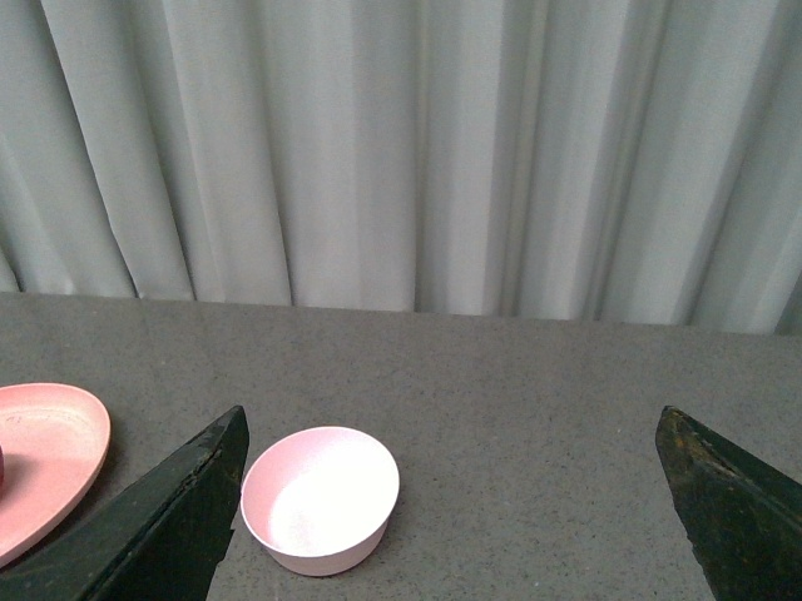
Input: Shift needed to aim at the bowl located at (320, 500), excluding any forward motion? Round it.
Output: 3 inches to the left and 11 inches down in the gripper's frame.
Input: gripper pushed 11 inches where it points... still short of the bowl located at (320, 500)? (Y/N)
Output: N
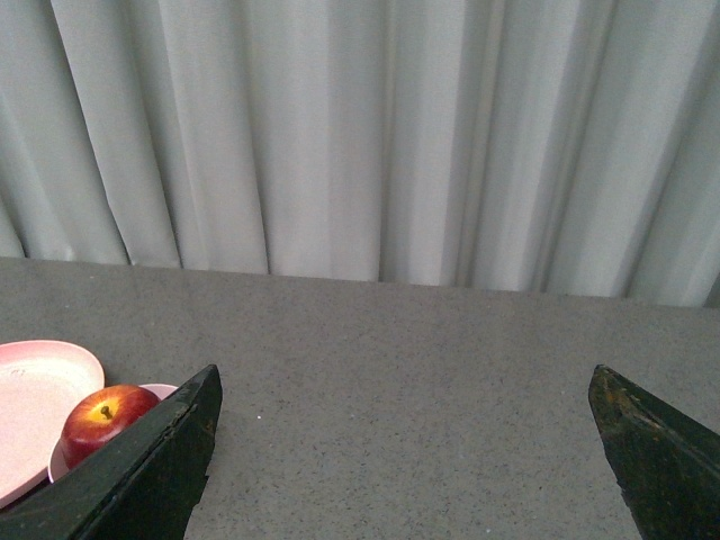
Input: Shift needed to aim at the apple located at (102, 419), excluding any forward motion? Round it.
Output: 8 inches to the left and 8 inches down in the gripper's frame.
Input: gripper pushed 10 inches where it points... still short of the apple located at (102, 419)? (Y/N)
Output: N
